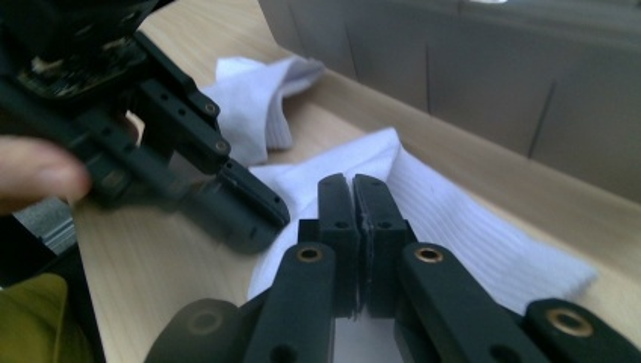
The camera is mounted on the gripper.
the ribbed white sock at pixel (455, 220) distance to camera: 5 inches
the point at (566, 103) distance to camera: 5 inches
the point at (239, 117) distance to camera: 7 inches
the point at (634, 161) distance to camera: 5 inches
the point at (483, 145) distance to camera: 7 inches
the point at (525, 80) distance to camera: 5 inches
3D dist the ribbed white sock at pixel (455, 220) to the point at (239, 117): 5 inches
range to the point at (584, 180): 6 inches
